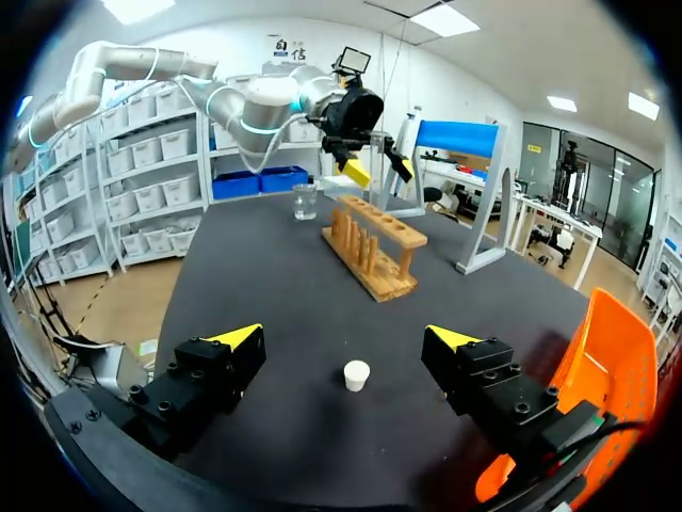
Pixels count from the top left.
d(point (200, 91), the stopper at (357, 373))	73 centimetres
depth of point (449, 166)	213 centimetres
measured depth of point (344, 188)	71 centimetres
nearest to cam (point (221, 315)|the stopper at (357, 373))	the stopper at (357, 373)
point (476, 197) camera depth	293 centimetres
